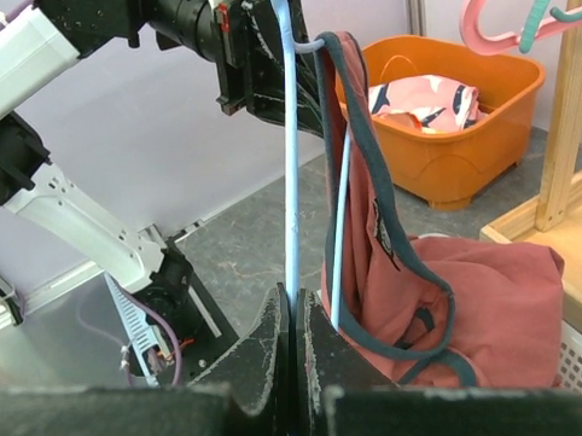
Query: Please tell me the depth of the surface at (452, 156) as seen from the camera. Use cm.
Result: 72.0 centimetres.
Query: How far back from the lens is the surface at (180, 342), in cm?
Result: 71.7 centimetres.
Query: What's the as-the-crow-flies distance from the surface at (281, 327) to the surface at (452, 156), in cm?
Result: 67.1 centimetres.
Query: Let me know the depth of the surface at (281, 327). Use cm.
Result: 10.9 centimetres.
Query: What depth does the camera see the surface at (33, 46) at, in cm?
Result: 43.8 centimetres.
